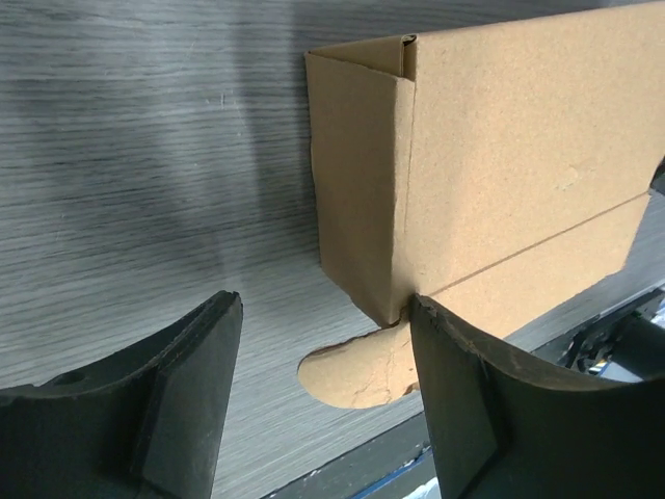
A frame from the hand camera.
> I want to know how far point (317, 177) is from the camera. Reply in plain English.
Around 15.6 centimeters.
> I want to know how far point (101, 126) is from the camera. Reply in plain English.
Around 11.4 centimeters.
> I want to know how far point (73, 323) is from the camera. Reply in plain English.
Around 13.4 centimeters.
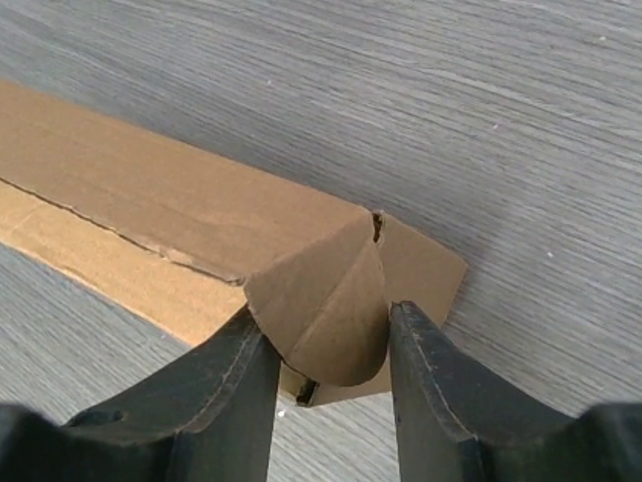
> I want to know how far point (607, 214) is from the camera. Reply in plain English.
Around 20.5 centimeters.
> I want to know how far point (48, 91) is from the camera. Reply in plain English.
Around 34.0 centimeters.
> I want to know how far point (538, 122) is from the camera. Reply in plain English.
Around 22.0 centimeters.
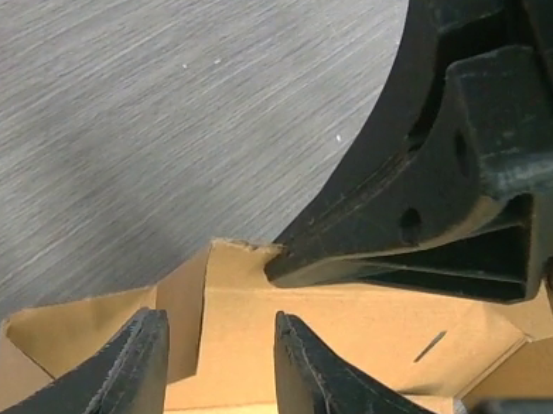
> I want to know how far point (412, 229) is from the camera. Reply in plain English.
Around 12.3 centimeters.
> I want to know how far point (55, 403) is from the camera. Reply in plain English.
Around 8.0 centimeters.
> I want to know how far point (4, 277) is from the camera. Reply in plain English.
Around 26.1 centimeters.
